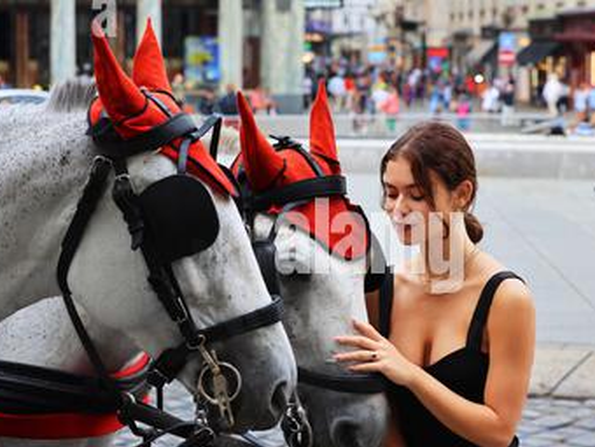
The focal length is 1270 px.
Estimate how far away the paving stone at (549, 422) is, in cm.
760.9
